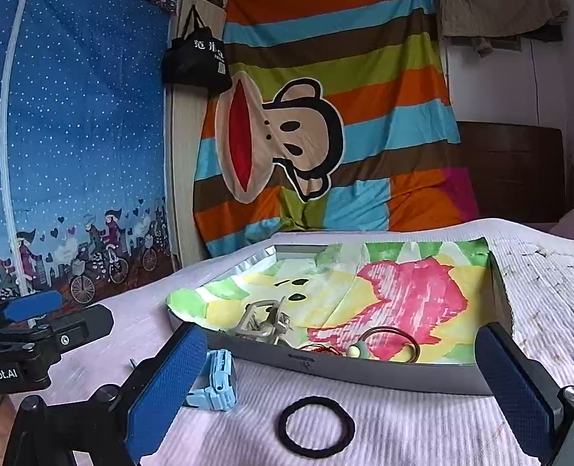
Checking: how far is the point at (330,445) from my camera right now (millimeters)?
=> ~181 mm.
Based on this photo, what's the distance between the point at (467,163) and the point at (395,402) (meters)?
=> ~1.554 m.
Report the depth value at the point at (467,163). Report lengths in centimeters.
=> ~141.9 cm.
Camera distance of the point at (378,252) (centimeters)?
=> ~44.9 cm.
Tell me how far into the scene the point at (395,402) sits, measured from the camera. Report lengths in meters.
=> ~0.204 m.
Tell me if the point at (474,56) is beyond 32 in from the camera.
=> Yes.
